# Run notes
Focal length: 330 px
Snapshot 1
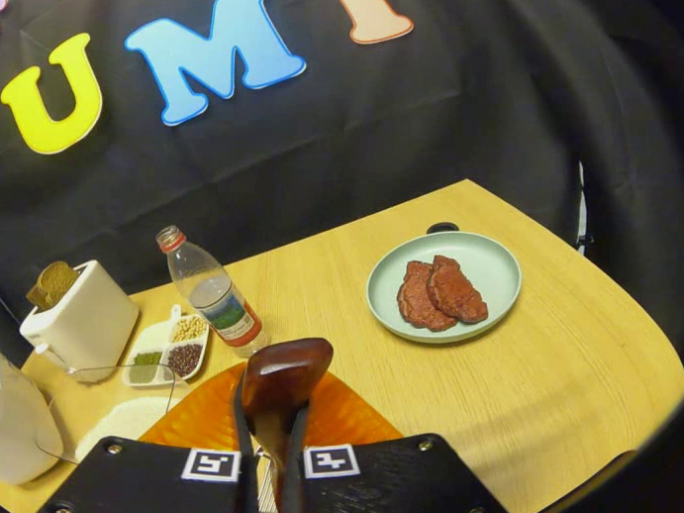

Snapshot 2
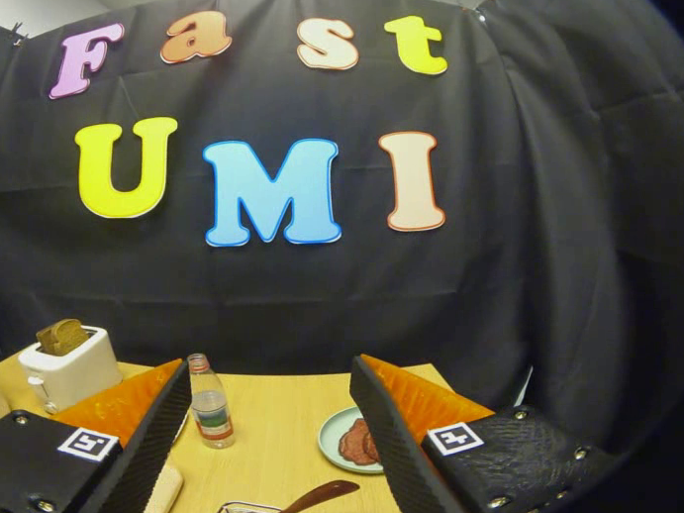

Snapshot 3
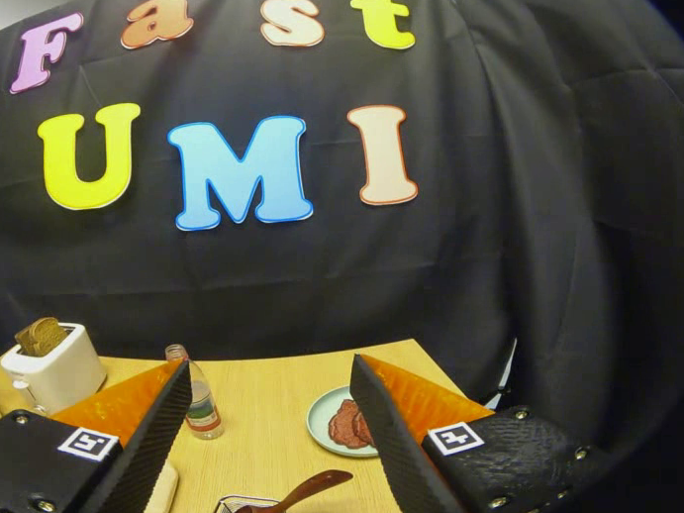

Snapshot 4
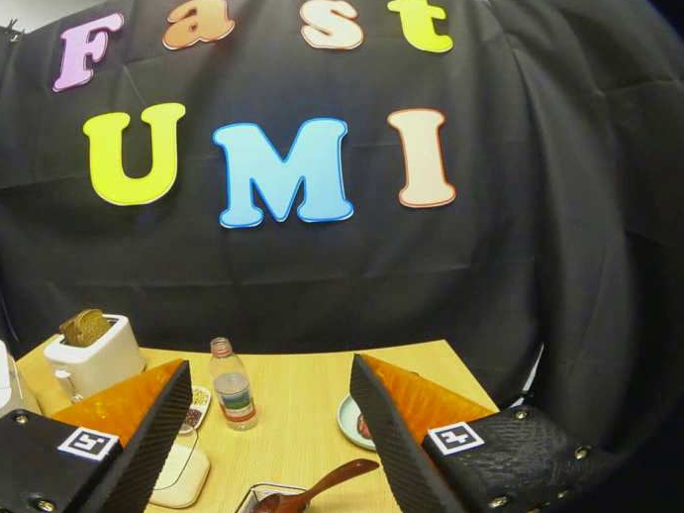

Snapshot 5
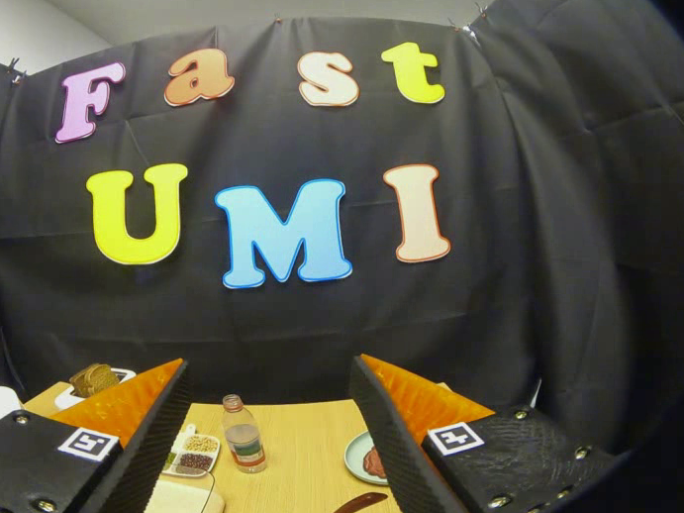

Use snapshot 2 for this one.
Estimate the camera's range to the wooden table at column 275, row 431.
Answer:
48.5 centimetres
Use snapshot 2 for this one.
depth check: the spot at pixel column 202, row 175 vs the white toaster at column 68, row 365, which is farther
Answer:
the spot at pixel column 202, row 175
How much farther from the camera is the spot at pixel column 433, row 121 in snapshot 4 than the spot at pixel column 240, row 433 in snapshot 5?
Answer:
37.5 centimetres
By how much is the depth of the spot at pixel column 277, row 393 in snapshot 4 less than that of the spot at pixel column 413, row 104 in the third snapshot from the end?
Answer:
22.6 centimetres
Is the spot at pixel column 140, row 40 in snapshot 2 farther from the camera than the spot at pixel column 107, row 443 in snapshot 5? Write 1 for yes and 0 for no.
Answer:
1
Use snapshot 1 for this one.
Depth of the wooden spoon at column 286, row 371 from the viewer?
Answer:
9.2 centimetres
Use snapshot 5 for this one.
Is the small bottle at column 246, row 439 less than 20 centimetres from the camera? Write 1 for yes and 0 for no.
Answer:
0
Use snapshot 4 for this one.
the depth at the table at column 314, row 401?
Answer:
55.7 centimetres
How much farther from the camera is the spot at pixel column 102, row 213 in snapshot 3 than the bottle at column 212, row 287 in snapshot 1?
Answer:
29.4 centimetres
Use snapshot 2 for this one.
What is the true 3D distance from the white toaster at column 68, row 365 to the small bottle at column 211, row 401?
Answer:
28.0 centimetres
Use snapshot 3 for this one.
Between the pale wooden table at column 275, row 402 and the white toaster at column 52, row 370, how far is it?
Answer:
41.6 centimetres
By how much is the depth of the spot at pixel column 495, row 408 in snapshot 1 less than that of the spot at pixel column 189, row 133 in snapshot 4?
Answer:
45.4 centimetres
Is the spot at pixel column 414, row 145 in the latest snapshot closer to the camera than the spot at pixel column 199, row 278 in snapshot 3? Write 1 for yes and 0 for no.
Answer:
0
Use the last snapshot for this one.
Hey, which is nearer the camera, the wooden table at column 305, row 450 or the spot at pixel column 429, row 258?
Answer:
the wooden table at column 305, row 450
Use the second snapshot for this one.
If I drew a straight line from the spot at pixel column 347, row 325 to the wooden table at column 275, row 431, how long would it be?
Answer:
38.7 centimetres
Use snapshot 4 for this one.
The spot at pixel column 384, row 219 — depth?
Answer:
81.6 centimetres
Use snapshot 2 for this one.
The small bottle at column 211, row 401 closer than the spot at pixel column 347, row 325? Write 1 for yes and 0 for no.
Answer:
1
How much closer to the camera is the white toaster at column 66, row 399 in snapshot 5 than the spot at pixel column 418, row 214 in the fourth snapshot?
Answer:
44.3 centimetres
